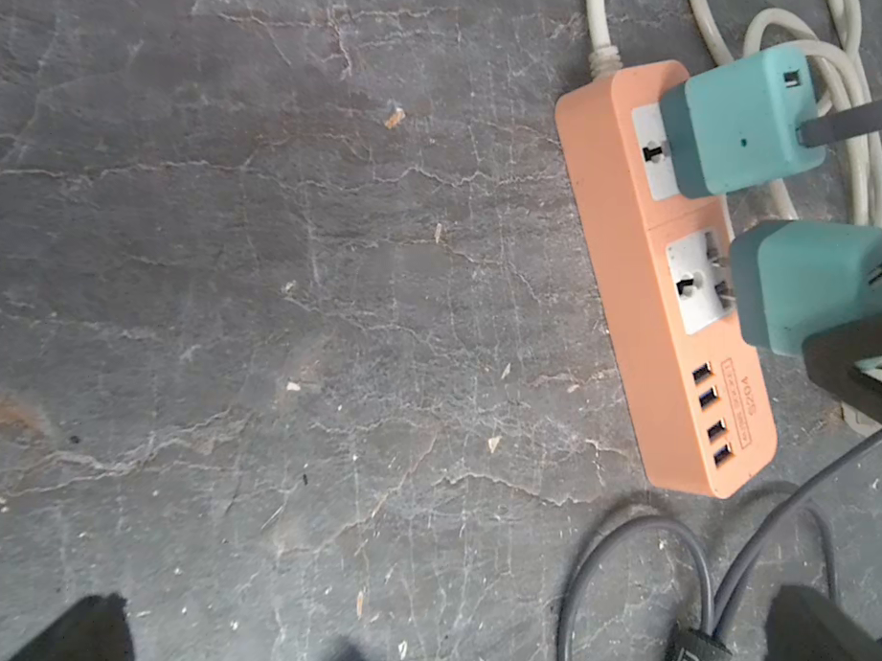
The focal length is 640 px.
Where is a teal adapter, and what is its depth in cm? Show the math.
Location: (734, 116)
Edges: (727, 64), (760, 184)
Size in the image = sqrt((760 - 727)^2 + (184 - 64)^2) = 124 px
Physical size: about 4.0 cm
Distance from the camera = focal length * physical size / size in the image = 640 * 4.0 / 124 = 20.6 cm
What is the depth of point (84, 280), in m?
0.165
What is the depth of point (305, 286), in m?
0.196
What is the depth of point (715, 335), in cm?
25.2
